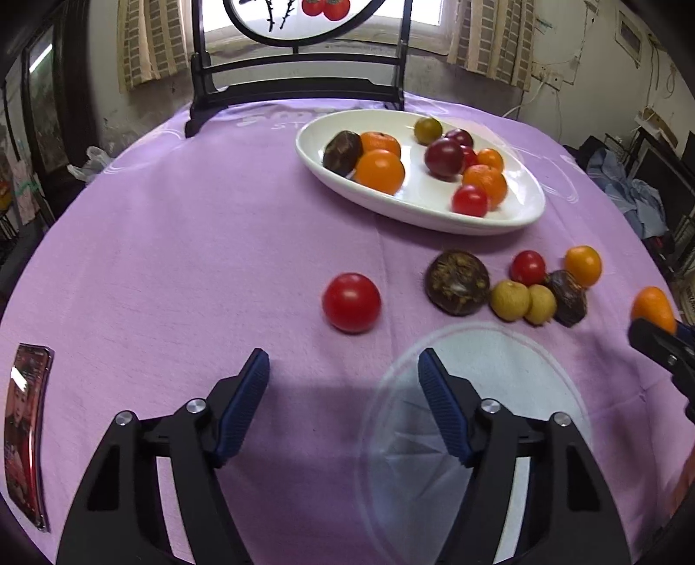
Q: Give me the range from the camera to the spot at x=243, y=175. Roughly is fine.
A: The spot at x=243, y=175 has a depth from the camera of 237 mm.
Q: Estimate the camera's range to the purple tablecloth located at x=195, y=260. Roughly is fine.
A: Measured from the camera, the purple tablecloth located at x=195, y=260 is 168 mm away.
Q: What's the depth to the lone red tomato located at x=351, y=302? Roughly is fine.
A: The distance between the lens and the lone red tomato located at x=351, y=302 is 129 mm.
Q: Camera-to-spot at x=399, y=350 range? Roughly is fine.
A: The distance between the camera and the spot at x=399, y=350 comes out to 138 mm.
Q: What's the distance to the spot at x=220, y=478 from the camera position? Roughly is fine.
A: In this image, the depth of the spot at x=220, y=478 is roughly 91 mm.
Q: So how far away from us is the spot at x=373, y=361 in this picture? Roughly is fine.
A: From where the picture was taken, the spot at x=373, y=361 is about 134 mm away.
